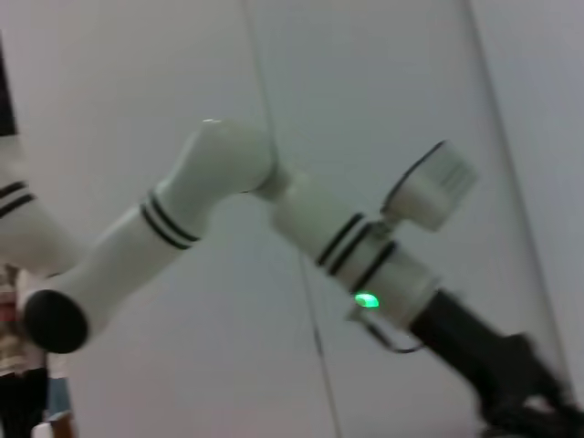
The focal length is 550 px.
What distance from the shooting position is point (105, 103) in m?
0.892

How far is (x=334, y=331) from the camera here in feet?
2.959

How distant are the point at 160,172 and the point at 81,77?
0.643 feet

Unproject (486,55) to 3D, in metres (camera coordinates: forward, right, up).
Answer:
(0.931, 0.315, 0.276)

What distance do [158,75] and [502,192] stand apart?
23.81 inches

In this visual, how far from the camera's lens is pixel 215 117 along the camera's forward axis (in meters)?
0.908

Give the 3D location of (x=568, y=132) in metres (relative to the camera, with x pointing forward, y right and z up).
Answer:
(0.779, 0.376, 0.123)

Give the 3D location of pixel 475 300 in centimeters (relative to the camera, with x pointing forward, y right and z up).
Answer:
(92.7, 29.6, -13.4)

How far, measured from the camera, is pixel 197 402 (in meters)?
0.870

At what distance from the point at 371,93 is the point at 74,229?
20.92 inches

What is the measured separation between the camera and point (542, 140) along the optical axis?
83.5 centimetres

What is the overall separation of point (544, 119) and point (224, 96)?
0.496 metres

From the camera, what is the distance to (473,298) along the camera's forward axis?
927 mm

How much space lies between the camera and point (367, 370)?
902mm

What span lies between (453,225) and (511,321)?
0.603ft

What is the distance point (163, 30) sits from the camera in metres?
0.904

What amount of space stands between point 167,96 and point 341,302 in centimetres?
44.0

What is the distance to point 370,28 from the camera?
36.83 inches
